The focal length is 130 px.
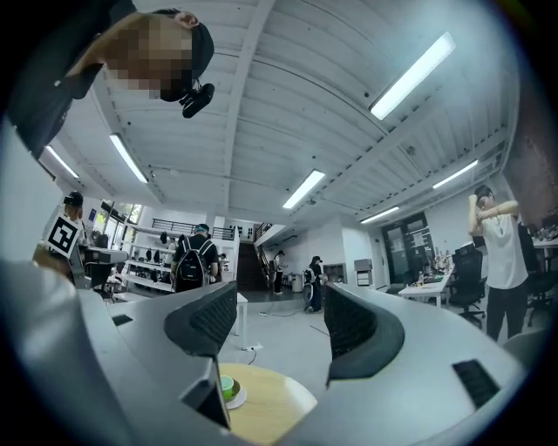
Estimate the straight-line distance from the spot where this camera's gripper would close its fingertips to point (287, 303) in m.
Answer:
3.92

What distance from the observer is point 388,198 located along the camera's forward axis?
301.3 centimetres

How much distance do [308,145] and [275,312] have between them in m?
3.80

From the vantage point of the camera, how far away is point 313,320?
2.41 metres

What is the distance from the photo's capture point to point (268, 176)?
241.7 cm

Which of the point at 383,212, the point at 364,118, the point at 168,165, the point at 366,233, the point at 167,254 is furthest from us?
the point at 366,233

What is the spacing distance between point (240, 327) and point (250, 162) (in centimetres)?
302.7

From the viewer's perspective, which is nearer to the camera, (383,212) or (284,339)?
(284,339)

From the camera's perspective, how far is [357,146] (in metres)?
1.70

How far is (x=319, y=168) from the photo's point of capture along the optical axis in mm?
2208

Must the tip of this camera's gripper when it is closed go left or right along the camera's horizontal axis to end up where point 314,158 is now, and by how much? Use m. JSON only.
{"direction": "right", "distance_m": 0.587}

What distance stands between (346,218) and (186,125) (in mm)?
4417

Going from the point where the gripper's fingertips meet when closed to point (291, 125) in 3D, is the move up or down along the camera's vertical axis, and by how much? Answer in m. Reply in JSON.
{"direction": "up", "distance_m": 1.273}

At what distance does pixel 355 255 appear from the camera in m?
3.49

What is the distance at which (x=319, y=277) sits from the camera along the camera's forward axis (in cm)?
319.5

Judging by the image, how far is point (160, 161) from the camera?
1.80 meters

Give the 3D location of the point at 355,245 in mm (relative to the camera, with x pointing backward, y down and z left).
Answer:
(-3630, 756, -2326)

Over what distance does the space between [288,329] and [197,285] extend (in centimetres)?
199.6

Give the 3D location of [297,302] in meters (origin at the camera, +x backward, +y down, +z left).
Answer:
(-3.399, 2.368, -0.550)

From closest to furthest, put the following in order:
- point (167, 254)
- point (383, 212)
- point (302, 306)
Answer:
point (167, 254)
point (383, 212)
point (302, 306)

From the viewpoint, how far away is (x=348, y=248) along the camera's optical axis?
3.49 meters

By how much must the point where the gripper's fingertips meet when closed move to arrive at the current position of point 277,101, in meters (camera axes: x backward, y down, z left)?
(-1.075, -1.392, 0.003)

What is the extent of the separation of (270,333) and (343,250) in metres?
2.76

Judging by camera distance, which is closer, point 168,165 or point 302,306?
point 168,165

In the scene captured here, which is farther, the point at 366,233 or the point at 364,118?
the point at 366,233

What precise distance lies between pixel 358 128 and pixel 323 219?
3246mm

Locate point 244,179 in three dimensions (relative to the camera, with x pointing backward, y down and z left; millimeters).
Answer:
(-2498, -802, 672)
